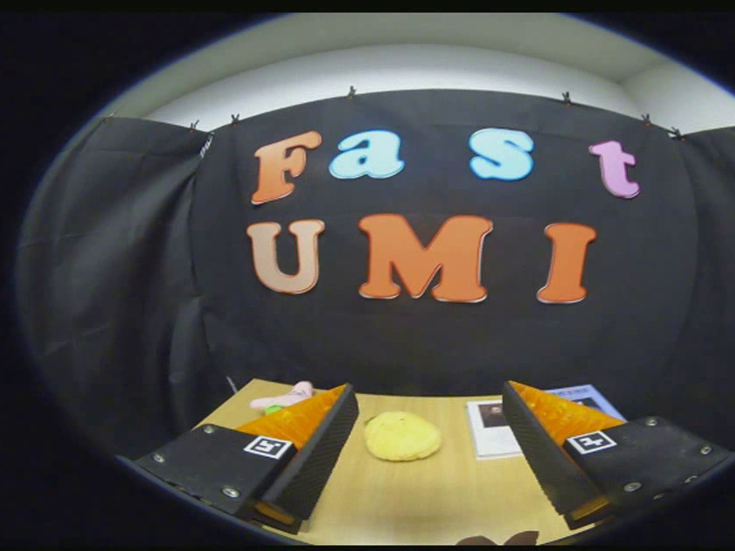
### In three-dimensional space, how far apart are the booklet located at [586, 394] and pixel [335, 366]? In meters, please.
0.795 m

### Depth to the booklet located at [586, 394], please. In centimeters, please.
50.3 cm

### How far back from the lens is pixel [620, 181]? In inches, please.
17.4 in

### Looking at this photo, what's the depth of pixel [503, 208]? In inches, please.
22.6 in

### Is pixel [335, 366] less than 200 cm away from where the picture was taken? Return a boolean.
True

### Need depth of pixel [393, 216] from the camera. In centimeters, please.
65.7 cm

